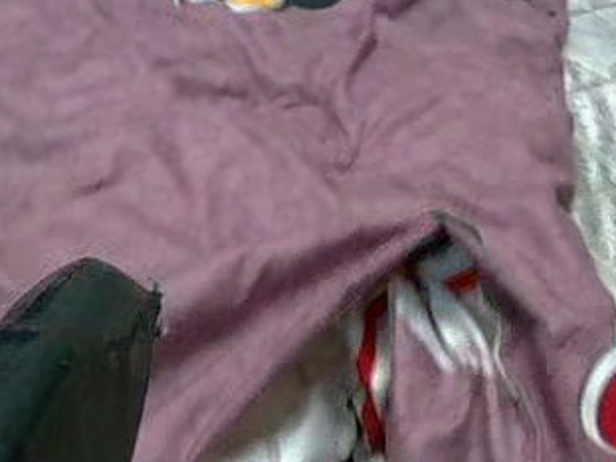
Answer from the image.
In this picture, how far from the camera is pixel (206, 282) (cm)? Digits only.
25.7
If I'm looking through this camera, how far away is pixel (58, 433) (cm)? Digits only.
7.0
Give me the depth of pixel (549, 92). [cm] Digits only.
55.5
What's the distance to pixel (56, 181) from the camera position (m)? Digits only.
0.413
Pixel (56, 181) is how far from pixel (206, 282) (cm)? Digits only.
18.6
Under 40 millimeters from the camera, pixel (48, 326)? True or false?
false
